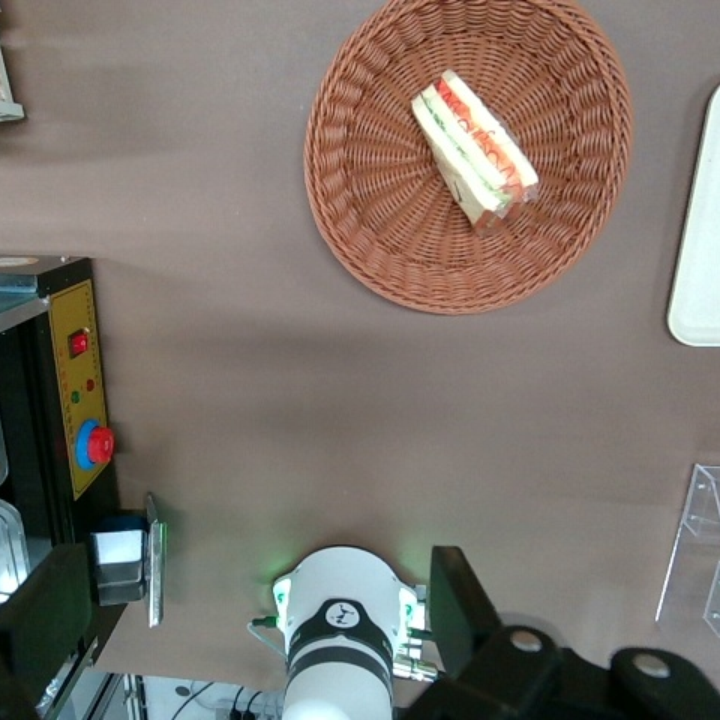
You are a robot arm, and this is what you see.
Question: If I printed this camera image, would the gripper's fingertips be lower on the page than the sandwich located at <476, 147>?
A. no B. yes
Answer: B

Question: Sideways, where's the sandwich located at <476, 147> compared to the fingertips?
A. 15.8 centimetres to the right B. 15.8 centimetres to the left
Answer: A

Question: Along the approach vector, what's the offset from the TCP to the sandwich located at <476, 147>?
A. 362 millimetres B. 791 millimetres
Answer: A

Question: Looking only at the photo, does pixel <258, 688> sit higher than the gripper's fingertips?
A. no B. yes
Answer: A

